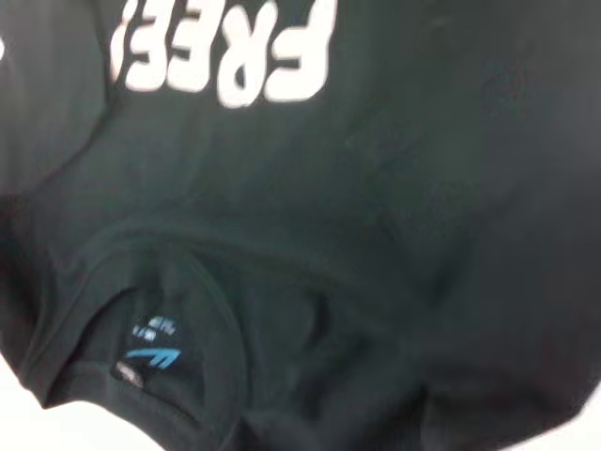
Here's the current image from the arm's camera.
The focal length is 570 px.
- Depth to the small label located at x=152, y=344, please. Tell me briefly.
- The distance from the camera to the small label located at x=152, y=344 is 31.9 cm.
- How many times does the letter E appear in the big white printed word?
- The letter E appears two times.
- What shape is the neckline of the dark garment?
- Round
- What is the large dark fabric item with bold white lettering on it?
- A shirt
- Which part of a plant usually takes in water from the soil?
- The roots usually take in water from the soil.
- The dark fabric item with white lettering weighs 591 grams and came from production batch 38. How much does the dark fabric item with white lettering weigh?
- It weighs 591 grams.
